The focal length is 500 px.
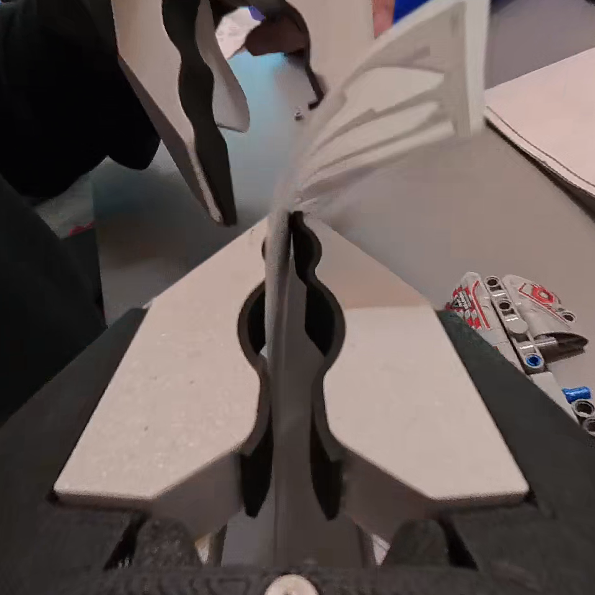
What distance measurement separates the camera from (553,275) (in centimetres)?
24.9

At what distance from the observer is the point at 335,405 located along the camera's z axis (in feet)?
0.255

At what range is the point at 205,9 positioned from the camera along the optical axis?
174mm

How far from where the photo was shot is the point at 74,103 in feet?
1.066

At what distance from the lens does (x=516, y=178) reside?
29.7 cm

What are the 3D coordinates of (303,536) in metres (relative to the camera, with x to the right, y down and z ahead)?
(0.002, 0.094, 0.210)

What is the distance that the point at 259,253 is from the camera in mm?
113

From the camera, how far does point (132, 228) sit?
381mm

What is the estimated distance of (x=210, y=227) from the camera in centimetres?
35.5

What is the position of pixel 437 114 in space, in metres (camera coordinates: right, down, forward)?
(0.025, -0.033, 0.087)

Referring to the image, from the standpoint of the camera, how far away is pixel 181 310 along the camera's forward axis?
0.095 metres
